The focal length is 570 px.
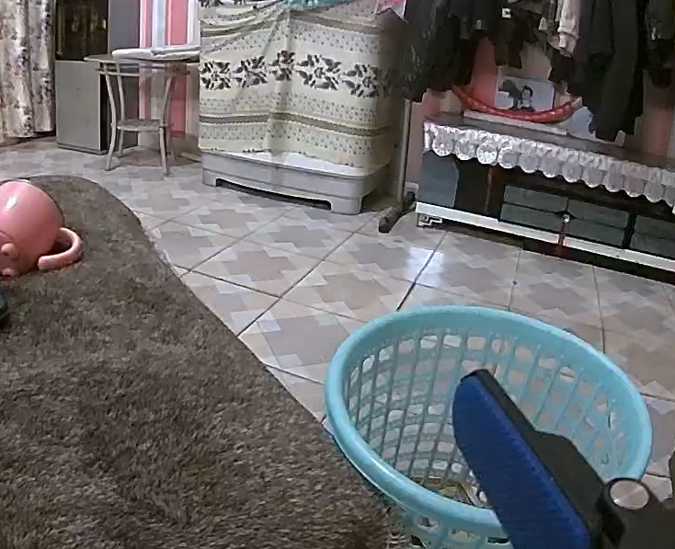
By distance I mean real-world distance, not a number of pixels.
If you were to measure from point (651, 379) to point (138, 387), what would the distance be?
1.421m

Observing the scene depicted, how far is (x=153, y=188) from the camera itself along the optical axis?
2316 mm

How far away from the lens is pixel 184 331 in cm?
42.3

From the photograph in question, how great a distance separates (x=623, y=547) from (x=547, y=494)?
0.061 ft

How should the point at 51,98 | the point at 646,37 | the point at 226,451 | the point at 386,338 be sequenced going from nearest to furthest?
the point at 226,451 < the point at 386,338 < the point at 646,37 < the point at 51,98

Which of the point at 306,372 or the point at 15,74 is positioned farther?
the point at 15,74

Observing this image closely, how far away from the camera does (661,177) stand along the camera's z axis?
1.814m

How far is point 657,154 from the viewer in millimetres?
1999

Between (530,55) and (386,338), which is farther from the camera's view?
(530,55)

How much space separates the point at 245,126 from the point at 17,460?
2.092 metres

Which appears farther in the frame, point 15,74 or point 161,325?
point 15,74

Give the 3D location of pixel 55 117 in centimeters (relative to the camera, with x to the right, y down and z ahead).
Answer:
(-156.4, -87.4, 280.9)

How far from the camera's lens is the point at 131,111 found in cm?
278.3

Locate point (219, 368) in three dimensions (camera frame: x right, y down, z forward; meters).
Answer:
(-0.079, 0.065, 0.382)

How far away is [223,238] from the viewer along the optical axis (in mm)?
1902

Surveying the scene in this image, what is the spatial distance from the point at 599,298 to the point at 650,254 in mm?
382

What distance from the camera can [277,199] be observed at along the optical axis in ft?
7.706

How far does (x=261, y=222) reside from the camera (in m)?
2.084

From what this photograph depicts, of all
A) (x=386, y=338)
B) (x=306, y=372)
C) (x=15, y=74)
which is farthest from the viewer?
(x=15, y=74)

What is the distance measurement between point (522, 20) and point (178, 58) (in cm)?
153.7

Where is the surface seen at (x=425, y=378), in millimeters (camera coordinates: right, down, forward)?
(83, 96, 516)

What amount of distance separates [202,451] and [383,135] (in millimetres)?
2045

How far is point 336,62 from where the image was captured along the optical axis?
79.61 inches
